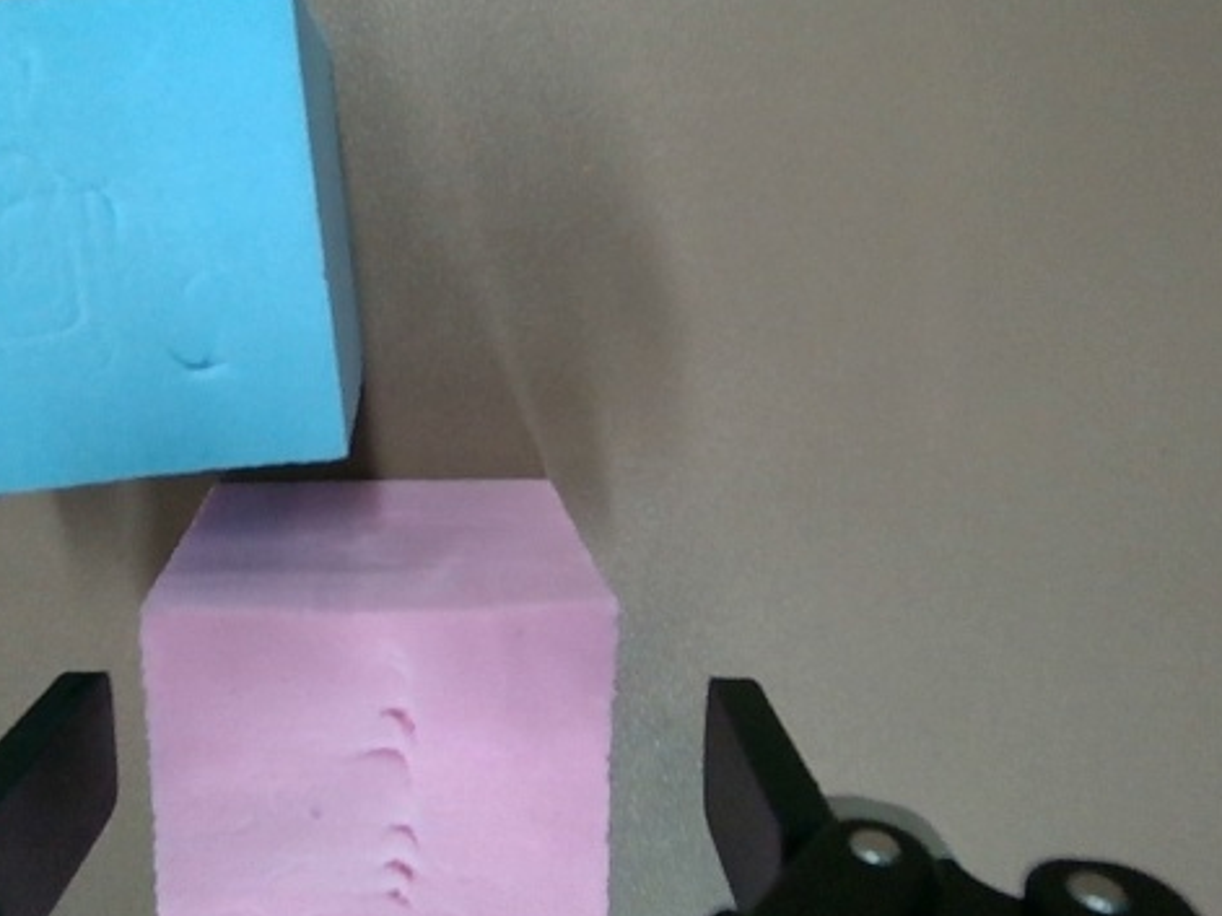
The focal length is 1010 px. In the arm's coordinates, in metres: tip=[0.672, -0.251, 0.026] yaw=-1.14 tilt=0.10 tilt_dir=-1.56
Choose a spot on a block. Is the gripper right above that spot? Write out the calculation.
Block: pixel (81, 185)
Going straight down, the gripper lands at: (409, 734)
Error right in the image ≈ -0.039 m
Error up in the image ≈ 0.088 m
Image right, in the arm's axes = (cos(yaw), sin(yaw)) = (cos(-1.14), sin(-1.14)) = (0.418, -0.909)
Image up, in the arm's axes = (-sin(yaw), cos(yaw)) = (0.909, 0.418)
Move = error right × image right + error up × image up = -0.039 × (0.418, -0.909) + 0.088 × (0.909, 0.418) = (0.064, 0.072) m
New position = tip + move = (0.672, -0.251) + (0.064, 0.072) = (0.736, -0.179) m
Length of the move = √(0.064² + 0.072²) = 0.096 m
Lined up (within 0.02 m)? 0.096 ≥ 0.02, so no
